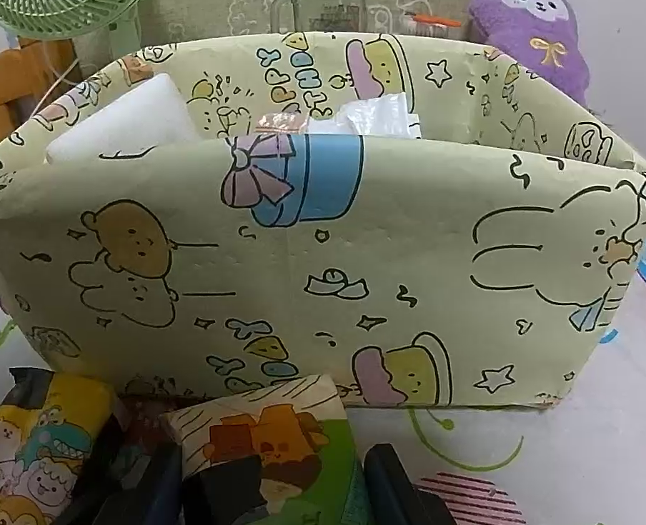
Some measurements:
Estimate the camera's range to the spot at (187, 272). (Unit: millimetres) 102 mm.
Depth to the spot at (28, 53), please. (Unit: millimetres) 490 mm.
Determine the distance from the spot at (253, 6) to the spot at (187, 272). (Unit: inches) 21.5 in.
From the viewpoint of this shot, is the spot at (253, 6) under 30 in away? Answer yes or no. Yes.
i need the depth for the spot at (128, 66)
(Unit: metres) 0.195 m.
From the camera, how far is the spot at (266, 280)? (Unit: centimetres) 10.5 cm.
